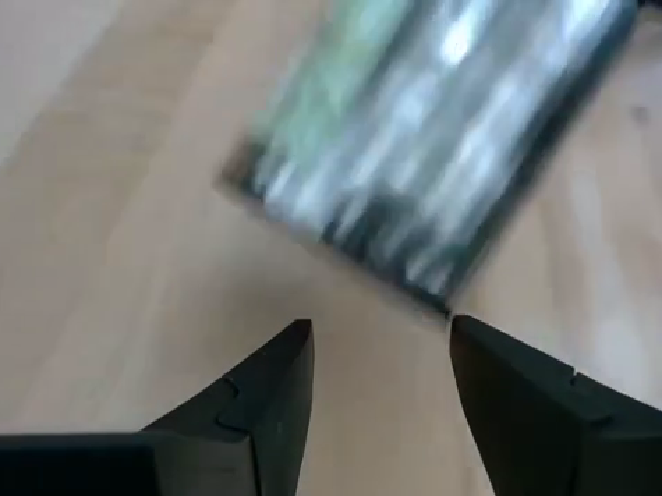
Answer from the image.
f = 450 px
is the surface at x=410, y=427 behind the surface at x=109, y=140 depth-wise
No
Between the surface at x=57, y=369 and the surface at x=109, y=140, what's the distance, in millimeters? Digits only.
96
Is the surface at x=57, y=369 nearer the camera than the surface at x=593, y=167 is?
Yes
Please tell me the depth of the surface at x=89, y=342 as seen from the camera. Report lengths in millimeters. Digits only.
144
